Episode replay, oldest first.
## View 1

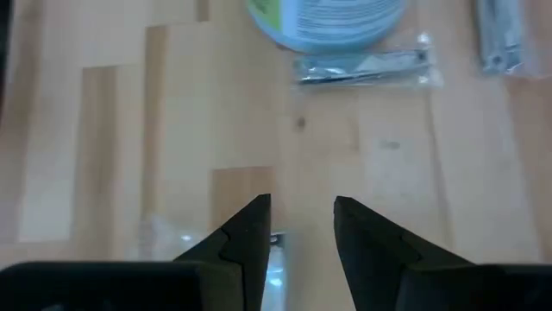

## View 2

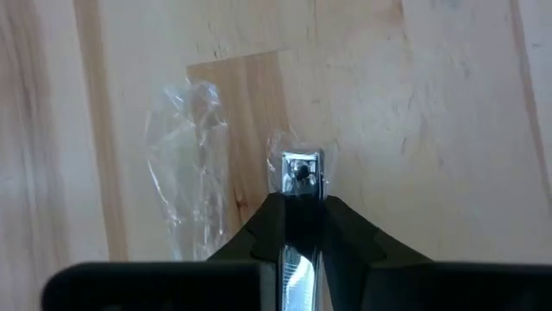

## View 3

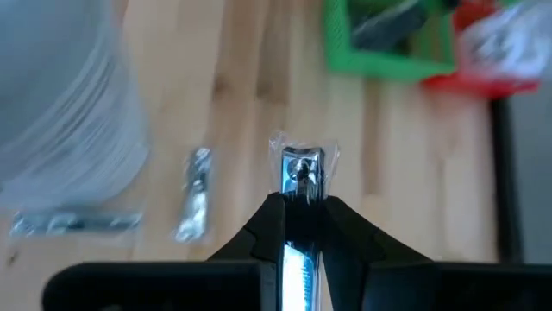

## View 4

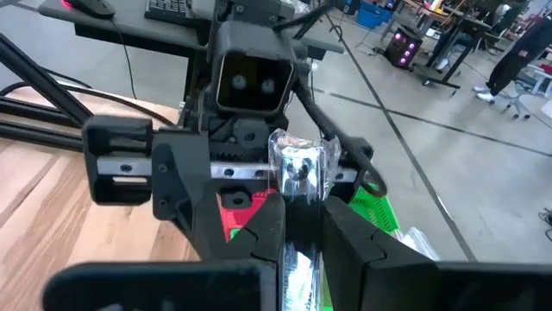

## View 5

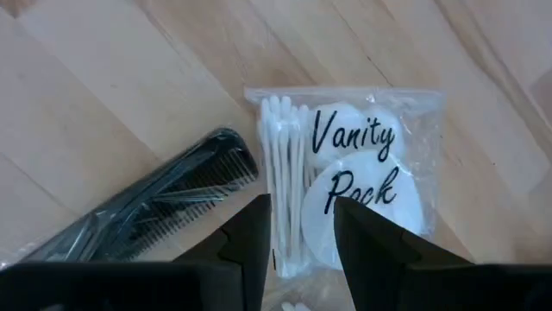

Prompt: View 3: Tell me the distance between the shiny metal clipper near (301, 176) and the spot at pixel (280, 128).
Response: ~19.5 centimetres

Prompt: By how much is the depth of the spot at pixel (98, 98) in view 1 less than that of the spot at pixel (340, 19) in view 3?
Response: 9.6 centimetres

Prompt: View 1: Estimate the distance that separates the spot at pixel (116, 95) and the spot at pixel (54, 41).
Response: ~6.4 centimetres

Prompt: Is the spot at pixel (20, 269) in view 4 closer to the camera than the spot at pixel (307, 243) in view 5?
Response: no

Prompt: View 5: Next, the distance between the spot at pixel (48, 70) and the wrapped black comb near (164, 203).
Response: ~7.4 centimetres

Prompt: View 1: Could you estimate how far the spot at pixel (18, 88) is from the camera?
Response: ~18.5 centimetres

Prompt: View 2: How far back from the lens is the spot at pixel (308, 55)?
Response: ~11.1 centimetres

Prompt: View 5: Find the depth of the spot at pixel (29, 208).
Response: ~12.3 centimetres

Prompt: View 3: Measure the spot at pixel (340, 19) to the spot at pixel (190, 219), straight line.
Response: ~23.8 centimetres

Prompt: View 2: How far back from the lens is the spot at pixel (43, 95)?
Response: ~11.6 centimetres

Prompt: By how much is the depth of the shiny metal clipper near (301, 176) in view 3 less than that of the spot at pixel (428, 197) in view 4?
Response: 216.9 centimetres

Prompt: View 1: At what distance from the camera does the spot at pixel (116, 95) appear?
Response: ~17.9 centimetres

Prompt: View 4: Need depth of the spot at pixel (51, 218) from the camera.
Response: ~37.0 centimetres

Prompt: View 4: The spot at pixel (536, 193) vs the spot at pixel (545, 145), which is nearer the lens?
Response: the spot at pixel (536, 193)

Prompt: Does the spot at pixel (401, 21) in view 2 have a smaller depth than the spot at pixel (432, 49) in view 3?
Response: yes

